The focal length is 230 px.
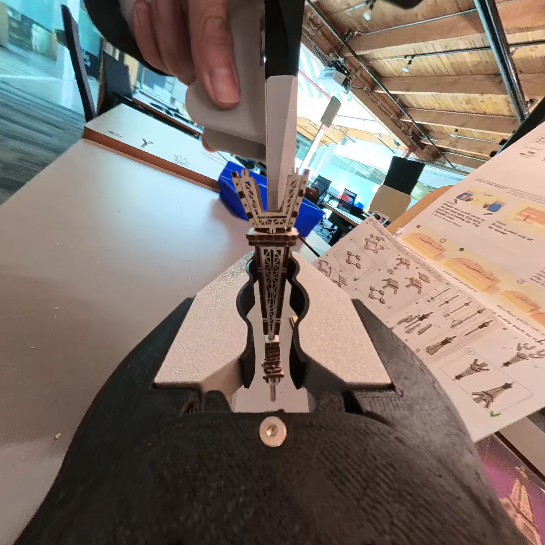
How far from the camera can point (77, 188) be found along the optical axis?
0.350 metres

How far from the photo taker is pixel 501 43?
2.598 metres

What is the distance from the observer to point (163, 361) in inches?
2.69

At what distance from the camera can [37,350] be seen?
152 millimetres

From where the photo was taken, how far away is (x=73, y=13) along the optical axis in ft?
12.953

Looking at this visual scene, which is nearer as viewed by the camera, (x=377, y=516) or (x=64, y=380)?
(x=377, y=516)

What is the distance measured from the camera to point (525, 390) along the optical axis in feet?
0.800

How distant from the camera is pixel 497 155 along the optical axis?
45.1cm

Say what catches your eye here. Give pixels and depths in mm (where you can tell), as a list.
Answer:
- unfolded sheet (442, 295): 349 mm
- blue bin (233, 188)

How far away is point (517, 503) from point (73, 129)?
181.64 inches

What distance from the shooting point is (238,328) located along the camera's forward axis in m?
0.079

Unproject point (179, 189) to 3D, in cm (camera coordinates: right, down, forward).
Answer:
(-23.7, -21.2, 58.1)

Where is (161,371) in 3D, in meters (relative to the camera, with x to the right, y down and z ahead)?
(-0.032, 0.028, 0.066)

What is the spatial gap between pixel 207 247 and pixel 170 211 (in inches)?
5.07

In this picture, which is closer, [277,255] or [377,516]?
[377,516]

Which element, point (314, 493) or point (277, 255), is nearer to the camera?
point (314, 493)

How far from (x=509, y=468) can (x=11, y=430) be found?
0.432 m

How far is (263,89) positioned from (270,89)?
1.4cm
